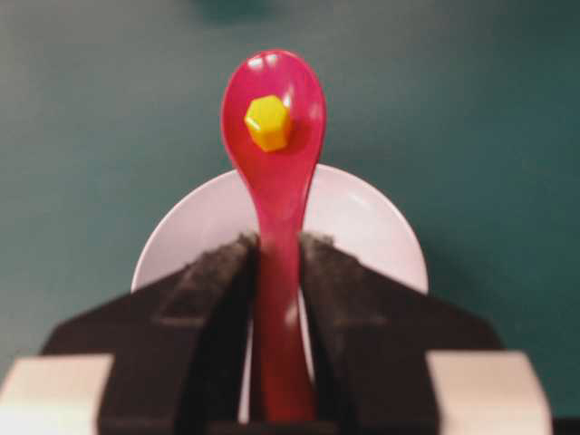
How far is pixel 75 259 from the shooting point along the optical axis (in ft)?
1.323

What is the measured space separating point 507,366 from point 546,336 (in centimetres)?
29.6

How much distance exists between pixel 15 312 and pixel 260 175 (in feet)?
0.929

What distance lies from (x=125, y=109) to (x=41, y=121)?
70 millimetres

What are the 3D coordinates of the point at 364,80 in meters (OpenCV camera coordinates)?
(0.061, -0.114, 0.461)

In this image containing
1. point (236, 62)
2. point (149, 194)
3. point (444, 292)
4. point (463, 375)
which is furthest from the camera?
point (236, 62)

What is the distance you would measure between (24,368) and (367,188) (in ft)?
0.897

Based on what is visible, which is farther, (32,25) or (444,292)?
(32,25)

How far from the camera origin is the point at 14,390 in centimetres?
6.8

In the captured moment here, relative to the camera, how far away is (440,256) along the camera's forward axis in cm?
37.2

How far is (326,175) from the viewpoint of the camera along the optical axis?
1.129 feet

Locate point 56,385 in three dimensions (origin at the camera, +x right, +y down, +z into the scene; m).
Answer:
(-0.027, 0.019, 0.069)

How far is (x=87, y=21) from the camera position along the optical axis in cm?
54.0

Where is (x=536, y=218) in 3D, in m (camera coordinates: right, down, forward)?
(0.161, -0.005, 0.379)

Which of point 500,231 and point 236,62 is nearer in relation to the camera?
point 500,231

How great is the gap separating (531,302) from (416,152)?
0.130 meters

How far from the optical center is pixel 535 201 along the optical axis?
386 mm

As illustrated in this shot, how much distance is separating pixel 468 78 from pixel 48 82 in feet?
1.134

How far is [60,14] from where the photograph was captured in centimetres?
55.0

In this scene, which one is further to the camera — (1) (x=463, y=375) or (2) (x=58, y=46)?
(2) (x=58, y=46)

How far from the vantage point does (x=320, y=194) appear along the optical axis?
0.358 metres

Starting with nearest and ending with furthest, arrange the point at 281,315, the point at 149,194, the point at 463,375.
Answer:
the point at 463,375
the point at 281,315
the point at 149,194

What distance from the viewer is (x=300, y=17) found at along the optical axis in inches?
20.02
